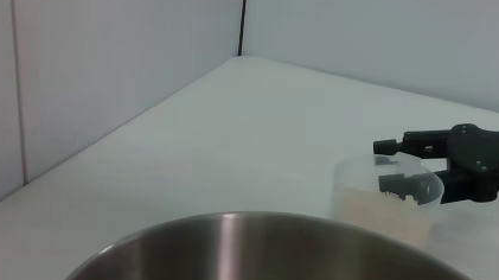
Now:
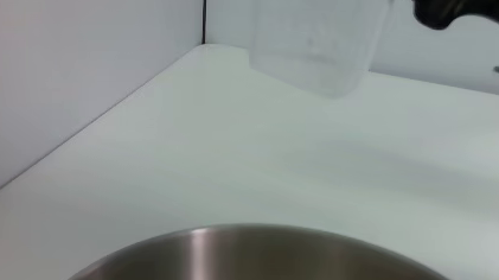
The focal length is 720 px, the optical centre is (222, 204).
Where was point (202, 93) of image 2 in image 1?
[233, 102]
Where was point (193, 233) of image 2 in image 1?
[223, 216]
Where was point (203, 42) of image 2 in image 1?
[239, 54]
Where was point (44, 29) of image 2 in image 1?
[91, 29]
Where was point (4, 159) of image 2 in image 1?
[44, 149]
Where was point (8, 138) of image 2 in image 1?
[50, 129]
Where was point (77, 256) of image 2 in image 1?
[109, 242]
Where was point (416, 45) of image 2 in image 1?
[443, 69]
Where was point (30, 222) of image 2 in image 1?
[66, 208]
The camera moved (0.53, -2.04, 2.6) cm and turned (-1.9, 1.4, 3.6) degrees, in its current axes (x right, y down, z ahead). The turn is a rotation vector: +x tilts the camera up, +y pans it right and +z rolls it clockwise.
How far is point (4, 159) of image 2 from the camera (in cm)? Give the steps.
Same point in image 1: (44, 149)
Lens distortion: small
Corrected for the turn = (44, 149) rotated by (1.9, -1.4, -3.6) degrees = (21, 136)
Disparity in y = 136 − 159 = -23 px
Pixels from centre = 136 − 204 = -68 px
Depth = (focal length × move down − pixels from centre × move ahead) ÷ disparity = (720 × (-2.04) − (-68) × 2.6) ÷ (-23) = (-1468.8 − (-176.8)) ÷ (-23) = -1292 ÷ (-23) = 56.2 cm
